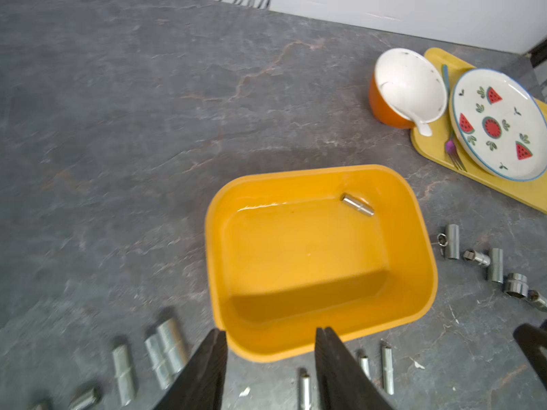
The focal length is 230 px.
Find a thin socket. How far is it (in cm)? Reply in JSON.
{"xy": [348, 200], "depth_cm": 31.6}
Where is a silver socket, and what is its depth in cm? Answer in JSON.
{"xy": [515, 288], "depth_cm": 33.2}
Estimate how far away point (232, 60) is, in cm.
34.8
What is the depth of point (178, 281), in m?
0.26
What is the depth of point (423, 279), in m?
0.26
